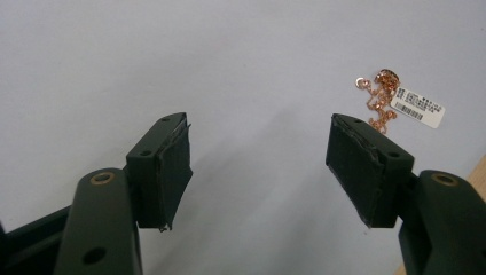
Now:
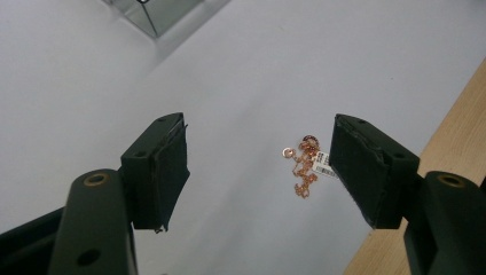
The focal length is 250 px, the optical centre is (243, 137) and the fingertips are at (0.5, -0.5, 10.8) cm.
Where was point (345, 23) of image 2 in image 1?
out of view
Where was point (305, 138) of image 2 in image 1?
[382, 71]
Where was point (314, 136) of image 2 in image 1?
[392, 71]
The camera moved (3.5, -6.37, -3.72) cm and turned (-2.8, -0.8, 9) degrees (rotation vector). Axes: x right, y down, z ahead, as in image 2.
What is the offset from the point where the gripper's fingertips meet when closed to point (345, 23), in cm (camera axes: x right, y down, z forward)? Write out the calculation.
Same point in image 1: out of view, so can't triangulate
Estimated depth ≈ 23.0 cm
Right of the camera ≈ 9.5 cm
Down from the camera ≈ -10.6 cm
From the fingertips = (right, down, depth) − fingertips = (9.5, -10.6, 23.0) − (0.5, -0.5, 10.8) = (9.0, -10.1, 12.2) cm
If I closed now, would that point be between the fingertips? no
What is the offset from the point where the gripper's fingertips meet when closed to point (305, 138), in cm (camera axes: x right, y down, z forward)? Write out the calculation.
Same point in image 1: (382, 71)
Lens distortion: small
Without the rotation = (382, 71) rotated by (2.8, 0.8, -9) degrees = (376, 35)
Shift in y = 35 − 138 = -103 px
Pixels from centre = 35 − 137 = -102 px
Depth = (focal length × move down − pixels from centre × move ahead) / shift = (250 × (-6.37) − (-102) × (-3.72)) / (-103) = (-1592.5 − 379.44) / (-103) = -1971.94 / (-103) = 19.1 cm
Right of the camera = (x − centre x) × depth / focal length = (305 − 243) × 19.1 / 250 = 4.7 cm
Down from the camera = (y − centre y) × depth / focal length = (138 − 137) × 19.1 / 250 = 0.1 cm
From the fingertips = (right, down, depth) − fingertips = (4.7, 0.1, 19.1) − (0.5, -0.5, 10.8) = (4.2, 0.6, 8.3) cm
If I closed now, would that point be between the fingertips? no
